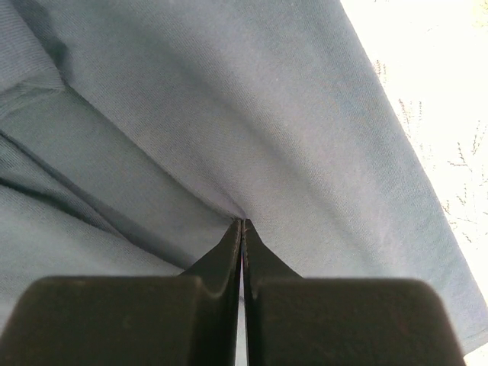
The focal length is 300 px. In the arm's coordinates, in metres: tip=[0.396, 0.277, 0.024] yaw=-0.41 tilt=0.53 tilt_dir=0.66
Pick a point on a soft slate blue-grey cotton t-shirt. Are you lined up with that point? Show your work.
Soft slate blue-grey cotton t-shirt: at (162, 120)
Where the gripper would land: (238, 219)
Gap right in the picture: about -0.033 m
Gap up in the picture: about 0.052 m
Picture right, in the arm's axes = (cos(yaw), sin(yaw)) = (cos(-0.41), sin(-0.41)) = (0.917, -0.399)
Picture up, in the arm's axes = (-sin(yaw), cos(yaw)) = (0.399, 0.917)
Move = gap right * picture right + gap up * picture up = -0.033 * (0.917, -0.399) + 0.052 * (0.399, 0.917) = (-0.010, 0.061) m
New position = tip + move = (0.396, 0.277) + (-0.010, 0.061) = (0.386, 0.338) m
Distance to move = sqrt((-0.010)^2 + 0.061^2) = 0.062 m
Lined up (within 0.02 m)? 0.062 >= 0.02, so no
